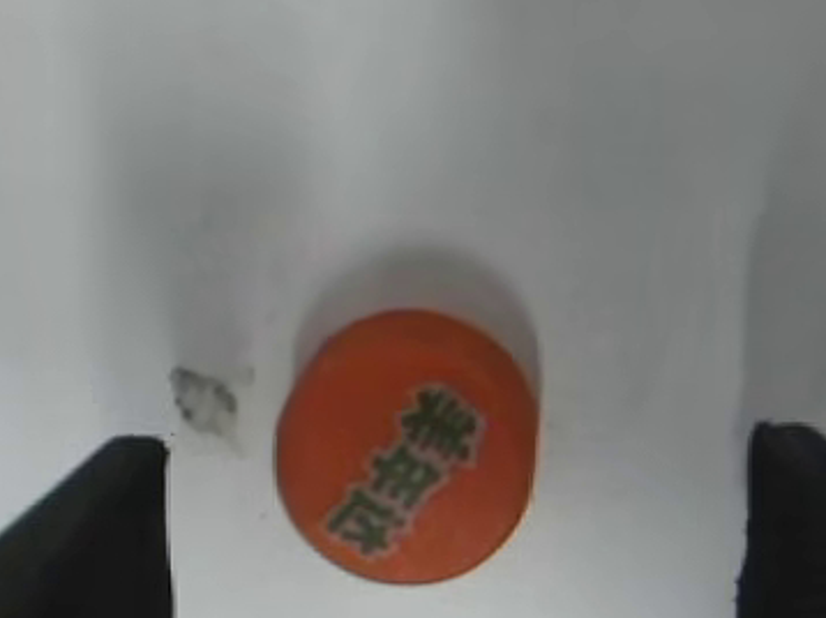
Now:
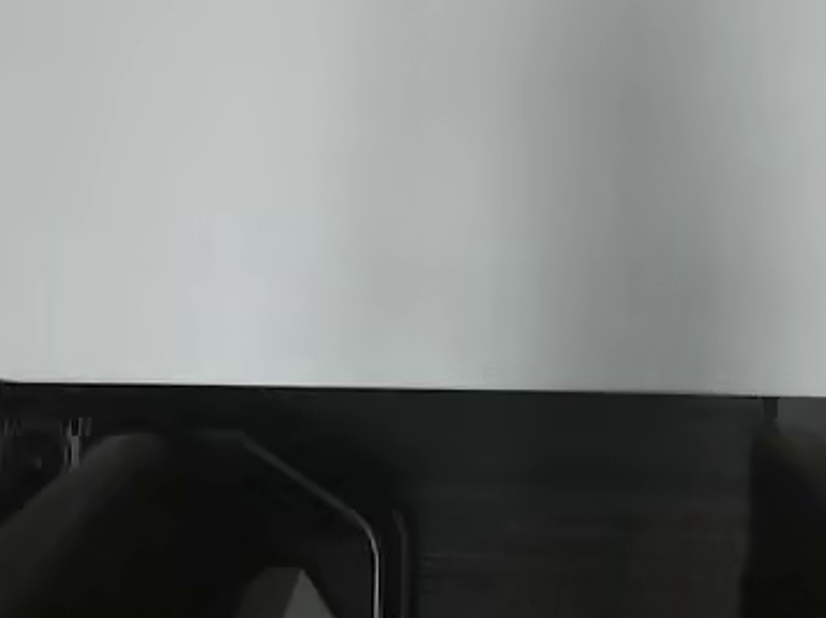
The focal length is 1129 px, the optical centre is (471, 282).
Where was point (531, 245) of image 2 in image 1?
out of view
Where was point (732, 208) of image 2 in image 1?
out of view
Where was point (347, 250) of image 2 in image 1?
out of view
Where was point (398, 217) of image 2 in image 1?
out of view
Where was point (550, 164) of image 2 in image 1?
out of view
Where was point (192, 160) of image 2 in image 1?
out of view
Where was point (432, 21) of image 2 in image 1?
out of view
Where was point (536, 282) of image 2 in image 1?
out of view
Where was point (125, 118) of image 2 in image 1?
out of view
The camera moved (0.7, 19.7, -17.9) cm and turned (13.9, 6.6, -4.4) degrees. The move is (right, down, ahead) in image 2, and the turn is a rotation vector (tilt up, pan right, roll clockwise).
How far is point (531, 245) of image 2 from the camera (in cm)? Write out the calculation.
Match in image 1: out of view, so can't triangulate
Depth by eye ≈ 31.0 cm
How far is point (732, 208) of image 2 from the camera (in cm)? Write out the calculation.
Match in image 1: out of view, so can't triangulate
Depth by eye ≈ 31.0 cm
